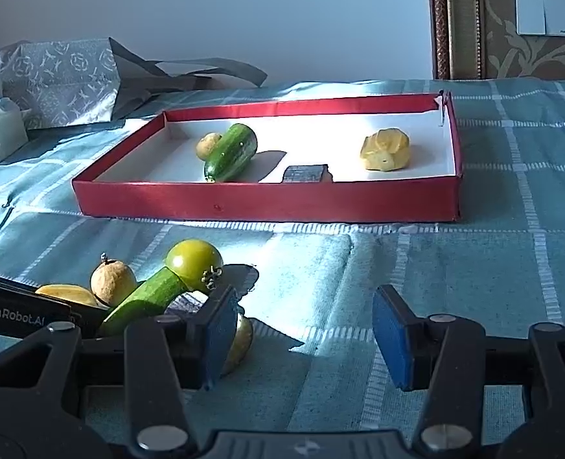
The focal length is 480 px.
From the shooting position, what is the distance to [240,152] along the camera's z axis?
1.365ft

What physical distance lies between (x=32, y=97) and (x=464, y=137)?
592 millimetres

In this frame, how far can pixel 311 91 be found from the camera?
2.050 feet

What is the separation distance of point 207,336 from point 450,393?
2.02 inches

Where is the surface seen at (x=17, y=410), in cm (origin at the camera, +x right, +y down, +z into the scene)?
(-3.9, 2.7, 6.0)

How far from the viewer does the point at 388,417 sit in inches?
7.83

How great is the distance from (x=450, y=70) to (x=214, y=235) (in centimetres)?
49.9

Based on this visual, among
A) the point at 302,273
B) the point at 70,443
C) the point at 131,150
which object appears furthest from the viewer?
the point at 131,150

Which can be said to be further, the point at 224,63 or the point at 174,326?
the point at 224,63

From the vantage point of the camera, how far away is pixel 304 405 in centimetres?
21.2

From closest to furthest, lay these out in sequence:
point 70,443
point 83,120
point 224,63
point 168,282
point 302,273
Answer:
point 70,443 < point 168,282 < point 302,273 < point 83,120 < point 224,63

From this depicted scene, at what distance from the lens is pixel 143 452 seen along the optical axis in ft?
0.191

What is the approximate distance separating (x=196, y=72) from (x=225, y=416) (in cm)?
63.6

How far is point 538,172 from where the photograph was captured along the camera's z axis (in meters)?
0.364

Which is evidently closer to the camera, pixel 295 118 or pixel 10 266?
pixel 10 266

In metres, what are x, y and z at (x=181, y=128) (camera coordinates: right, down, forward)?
(-0.115, -0.114, 0.535)

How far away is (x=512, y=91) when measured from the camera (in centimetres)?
53.9

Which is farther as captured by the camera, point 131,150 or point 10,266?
point 131,150

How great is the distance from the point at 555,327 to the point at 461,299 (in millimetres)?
182

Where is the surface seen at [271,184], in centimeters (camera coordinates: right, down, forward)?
(-0.7, -3.1, 33.5)

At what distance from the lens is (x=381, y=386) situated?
0.701 ft

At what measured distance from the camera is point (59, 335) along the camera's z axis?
0.281 ft

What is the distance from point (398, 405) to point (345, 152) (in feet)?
0.910
